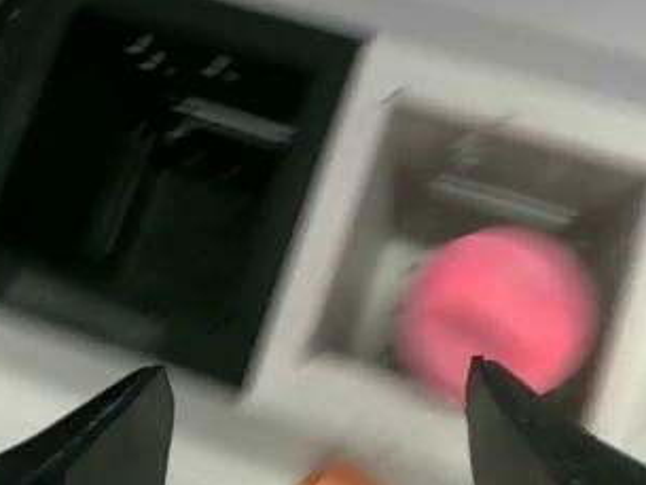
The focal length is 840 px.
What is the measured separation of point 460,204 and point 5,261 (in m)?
0.145

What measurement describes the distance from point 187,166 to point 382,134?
140 millimetres

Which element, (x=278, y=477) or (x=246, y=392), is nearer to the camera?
(x=246, y=392)

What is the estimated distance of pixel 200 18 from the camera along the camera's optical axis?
0.240m

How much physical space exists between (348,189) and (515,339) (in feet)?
0.202

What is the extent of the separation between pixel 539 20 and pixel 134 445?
30.2cm

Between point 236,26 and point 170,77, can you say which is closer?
point 236,26

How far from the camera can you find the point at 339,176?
224mm

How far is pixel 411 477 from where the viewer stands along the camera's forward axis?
0.327 m

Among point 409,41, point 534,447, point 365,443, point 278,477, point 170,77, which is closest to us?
point 534,447

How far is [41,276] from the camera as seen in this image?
228mm

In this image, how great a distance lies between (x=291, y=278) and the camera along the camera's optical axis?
0.722 feet

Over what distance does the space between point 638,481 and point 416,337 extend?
0.114m

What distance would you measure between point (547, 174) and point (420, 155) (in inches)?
1.56

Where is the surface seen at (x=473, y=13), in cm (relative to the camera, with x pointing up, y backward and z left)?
(10.1, -37.2, -6.7)

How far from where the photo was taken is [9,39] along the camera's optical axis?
0.800 ft

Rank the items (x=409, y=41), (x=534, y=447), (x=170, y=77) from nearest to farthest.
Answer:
(x=534, y=447), (x=170, y=77), (x=409, y=41)

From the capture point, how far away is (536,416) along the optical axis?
0.369ft

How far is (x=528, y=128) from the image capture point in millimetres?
221

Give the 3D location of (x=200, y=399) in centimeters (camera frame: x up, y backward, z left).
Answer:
(-6.5, -34.4, 5.0)

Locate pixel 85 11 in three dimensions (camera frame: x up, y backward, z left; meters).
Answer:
(0.066, -0.245, 0.068)

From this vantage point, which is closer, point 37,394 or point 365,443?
point 365,443

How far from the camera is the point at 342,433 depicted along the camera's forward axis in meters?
0.210
